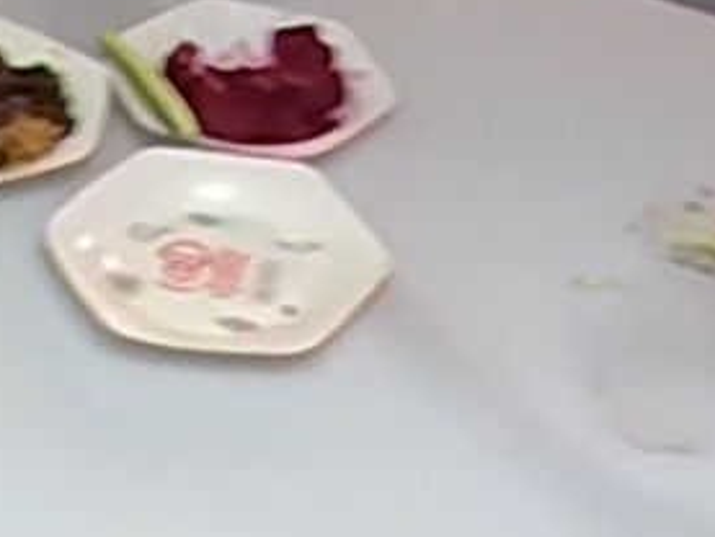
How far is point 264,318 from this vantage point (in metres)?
1.018

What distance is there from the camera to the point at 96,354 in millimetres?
966

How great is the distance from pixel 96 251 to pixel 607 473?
0.331 meters

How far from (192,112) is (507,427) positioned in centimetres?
31.7

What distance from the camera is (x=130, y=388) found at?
0.953 metres

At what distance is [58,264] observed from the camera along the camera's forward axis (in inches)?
39.88

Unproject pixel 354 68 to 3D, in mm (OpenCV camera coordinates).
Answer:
(-2, -143, 1209)

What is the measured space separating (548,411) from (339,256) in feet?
0.533

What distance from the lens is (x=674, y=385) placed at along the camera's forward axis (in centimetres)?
100.1

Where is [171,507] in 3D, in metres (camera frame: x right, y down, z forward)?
(-0.102, 0.131, 0.917)

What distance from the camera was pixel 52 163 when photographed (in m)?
1.092

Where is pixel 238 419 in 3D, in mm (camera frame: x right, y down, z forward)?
(-67, 85, 945)

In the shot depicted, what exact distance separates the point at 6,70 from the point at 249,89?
0.168 m

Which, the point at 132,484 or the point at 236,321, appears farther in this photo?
the point at 236,321

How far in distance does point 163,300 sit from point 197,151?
0.109 m

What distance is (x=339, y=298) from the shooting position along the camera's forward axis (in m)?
1.024

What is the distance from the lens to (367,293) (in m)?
1.028

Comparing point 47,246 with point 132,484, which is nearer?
point 132,484

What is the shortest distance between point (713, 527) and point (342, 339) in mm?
235

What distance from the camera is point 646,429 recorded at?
98.4 centimetres
